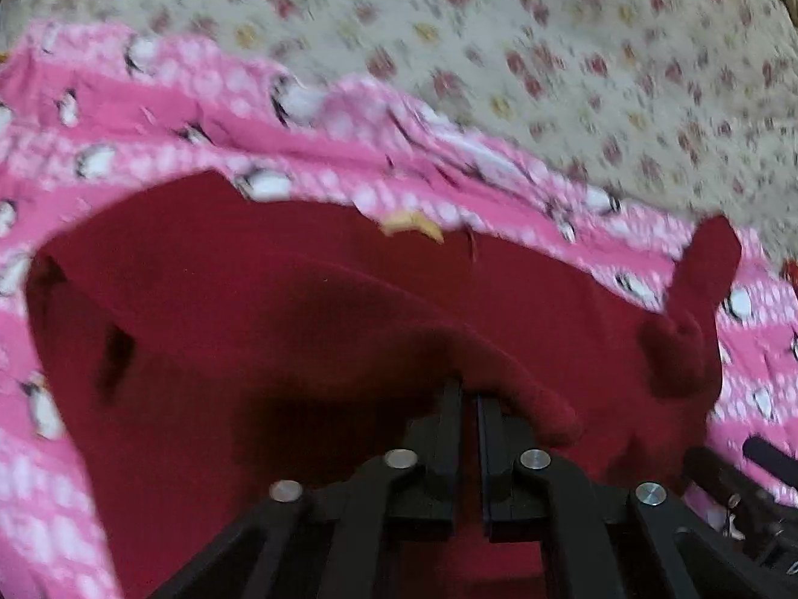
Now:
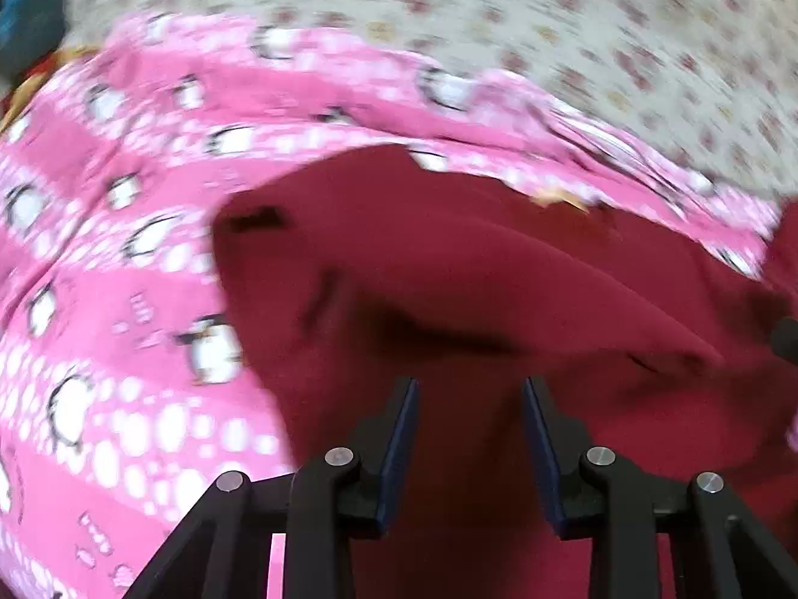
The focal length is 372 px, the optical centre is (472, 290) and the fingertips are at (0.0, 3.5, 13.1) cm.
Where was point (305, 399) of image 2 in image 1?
[107, 461]
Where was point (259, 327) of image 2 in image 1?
[64, 391]
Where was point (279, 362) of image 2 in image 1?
[85, 423]
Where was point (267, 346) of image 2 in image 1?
[75, 406]
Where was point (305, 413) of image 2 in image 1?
[108, 475]
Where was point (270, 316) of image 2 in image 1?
[74, 375]
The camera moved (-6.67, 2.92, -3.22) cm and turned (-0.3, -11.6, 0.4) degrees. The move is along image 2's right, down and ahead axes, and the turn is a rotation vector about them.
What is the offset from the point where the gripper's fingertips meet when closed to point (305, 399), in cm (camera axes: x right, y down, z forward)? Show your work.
Same point in image 1: (107, 461)
Lens distortion: too large to triangulate
Depth ≈ 15.0 cm
Right of the camera ≈ -7.5 cm
Down from the camera ≈ 4.9 cm
Offset = (right, down, depth) - fingertips = (-7.5, 4.9, 15.0) - (0.0, 3.5, 13.1) = (-7.5, 1.4, 1.9) cm
Would closing now pinch that exact spot? no
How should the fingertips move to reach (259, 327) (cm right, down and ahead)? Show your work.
Same point in image 1: (64, 391)
Lens distortion: too large to triangulate
Depth ≈ 15.4 cm
Right of the camera ≈ -10.0 cm
Down from the camera ≈ 1.7 cm
Offset = (right, down, depth) - fingertips = (-10.0, 1.7, 15.4) - (0.0, 3.5, 13.1) = (-10.0, -1.8, 2.3) cm
Would closing now pinch that exact spot? no
